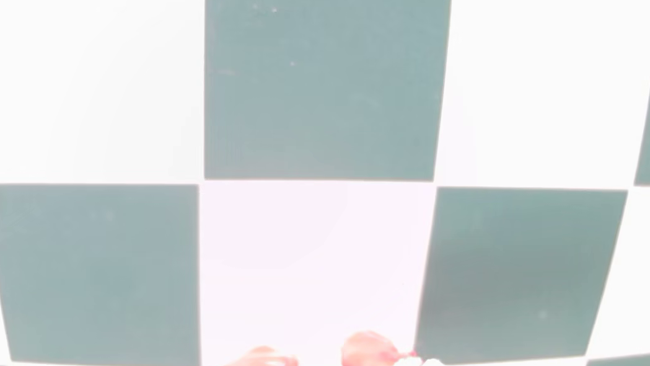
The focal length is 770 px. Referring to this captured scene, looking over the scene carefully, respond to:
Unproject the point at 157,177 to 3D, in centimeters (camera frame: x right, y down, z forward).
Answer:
(-2.6, -0.1, 11.8)

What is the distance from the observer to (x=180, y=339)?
13.0 cm

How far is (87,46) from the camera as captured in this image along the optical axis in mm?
109

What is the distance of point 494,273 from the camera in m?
0.131

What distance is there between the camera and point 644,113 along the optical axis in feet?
0.400

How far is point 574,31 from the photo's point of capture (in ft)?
0.378

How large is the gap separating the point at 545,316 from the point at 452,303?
0.020m

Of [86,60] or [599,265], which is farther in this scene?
[599,265]

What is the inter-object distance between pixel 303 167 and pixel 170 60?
0.027 metres

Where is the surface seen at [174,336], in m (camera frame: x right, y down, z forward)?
(-0.026, 0.027, 0.130)

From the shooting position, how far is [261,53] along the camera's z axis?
0.112 metres

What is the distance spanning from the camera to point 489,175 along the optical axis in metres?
0.124

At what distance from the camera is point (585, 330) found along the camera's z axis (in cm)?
13.9

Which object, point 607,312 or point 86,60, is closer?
point 86,60

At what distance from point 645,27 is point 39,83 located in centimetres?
9.9

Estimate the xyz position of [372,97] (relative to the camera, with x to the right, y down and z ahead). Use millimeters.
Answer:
(7, -13, 117)

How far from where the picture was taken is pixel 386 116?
0.118 meters

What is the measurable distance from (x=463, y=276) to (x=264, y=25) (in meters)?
0.055

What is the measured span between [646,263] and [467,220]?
0.040 m
